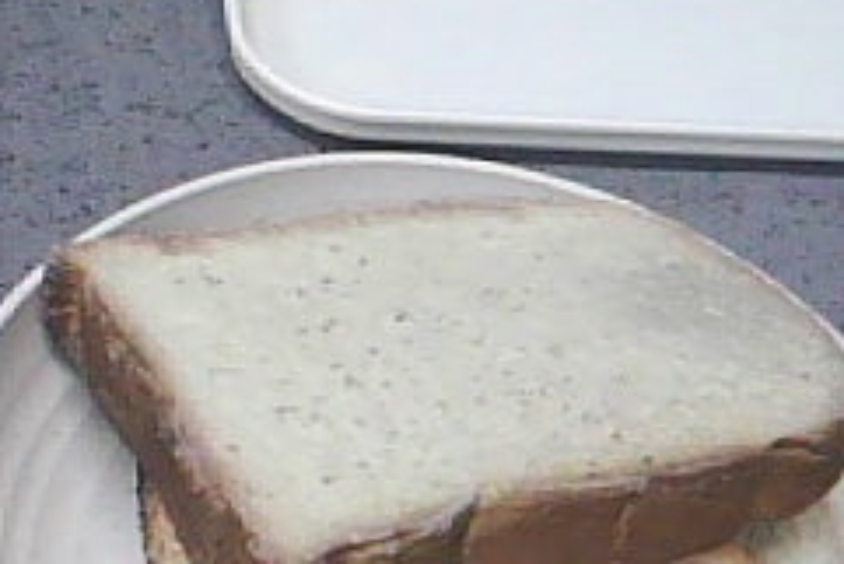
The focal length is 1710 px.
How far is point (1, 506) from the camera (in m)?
0.317
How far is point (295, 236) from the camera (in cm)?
34.7
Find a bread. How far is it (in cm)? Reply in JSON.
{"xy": [379, 415], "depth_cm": 29.4}
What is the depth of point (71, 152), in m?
0.402
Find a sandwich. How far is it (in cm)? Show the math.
Location: (481, 460)
Edge pixels: (149, 546), (836, 482)
Size in pixels = sqrt((836 - 149)^2 + (546 - 482)^2) = 690 px
True size ≈ 12.5 cm
Distance = focal length * true size / size in pixels = 1710 * 12.5 / 690 = 31.0 cm
